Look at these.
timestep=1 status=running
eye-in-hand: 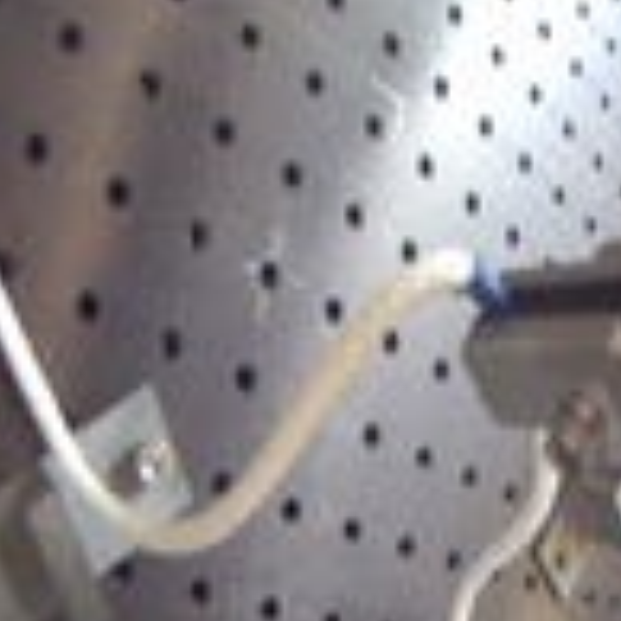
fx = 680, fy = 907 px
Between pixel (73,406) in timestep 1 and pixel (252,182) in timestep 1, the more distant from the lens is pixel (252,182) in timestep 1.
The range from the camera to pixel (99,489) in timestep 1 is 15.9 centimeters.
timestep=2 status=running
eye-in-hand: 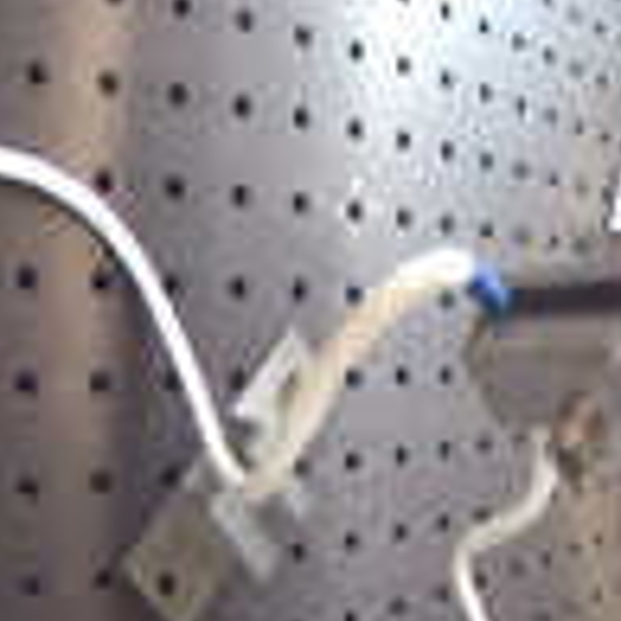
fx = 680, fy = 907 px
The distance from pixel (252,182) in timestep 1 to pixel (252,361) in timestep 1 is 4.0 centimeters.
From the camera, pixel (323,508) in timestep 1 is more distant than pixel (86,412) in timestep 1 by 3.9 centimeters.
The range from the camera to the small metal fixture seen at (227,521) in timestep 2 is 20.0 centimeters.
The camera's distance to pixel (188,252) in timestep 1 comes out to 18.7 centimeters.
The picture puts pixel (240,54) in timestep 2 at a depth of 23.5 centimeters.
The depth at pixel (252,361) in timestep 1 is 19.8 centimeters.
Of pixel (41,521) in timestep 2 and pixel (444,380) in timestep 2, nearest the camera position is pixel (41,521) in timestep 2.
